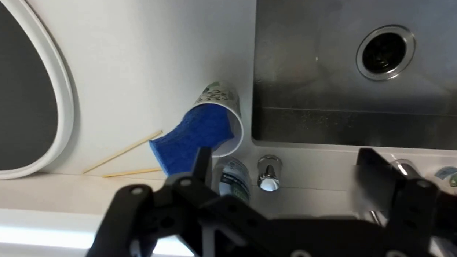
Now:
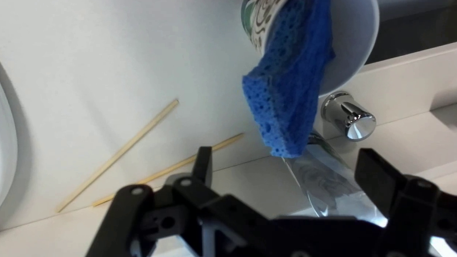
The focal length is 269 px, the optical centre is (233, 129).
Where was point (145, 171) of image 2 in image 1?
[136, 166]
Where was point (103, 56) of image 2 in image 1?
[126, 98]
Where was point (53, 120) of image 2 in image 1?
[93, 122]
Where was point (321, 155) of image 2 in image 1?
[224, 191]
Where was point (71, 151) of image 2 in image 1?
[98, 141]
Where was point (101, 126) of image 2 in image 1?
[117, 133]
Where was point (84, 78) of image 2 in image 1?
[114, 106]
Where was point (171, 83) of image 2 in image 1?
[160, 120]
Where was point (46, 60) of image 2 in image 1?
[98, 92]
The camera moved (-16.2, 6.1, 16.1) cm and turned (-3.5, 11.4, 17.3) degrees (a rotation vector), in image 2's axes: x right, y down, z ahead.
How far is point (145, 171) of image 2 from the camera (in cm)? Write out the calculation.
Same point in image 1: (136, 166)
Lens distortion: small
Without the rotation = (136, 166) rotated by (3.5, -11.4, -17.3) degrees = (87, 190)
Shift in x = 87 - 145 = -58 px
Pixels from centre = 87 - 233 = -146 px
Depth = (focal length * move right - pixels from centre * move ahead) / shift = (269 * (-16.2) - (-146) * 16.1) / (-58) = (-4357.8 - (-2350.6)) / (-58) = -2007.2 / (-58) = 34.6 cm
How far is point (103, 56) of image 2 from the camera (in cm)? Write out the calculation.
Same point in image 1: (126, 98)
Lens distortion: small
Without the rotation = (126, 98) rotated by (3.5, -11.4, -17.3) degrees = (50, 123)
Shift in y = 123 - 56 = 67 px
Pixels from centre = 123 - 129 = -6 px
Depth = (focal length * move down - pixels from centre * move ahead) / shift = (269 * 6.1 - (-6) * 16.1) / 67 = (1640.9 - (-96.6)) / 67 = 1737.5 / 67 = 25.9 cm
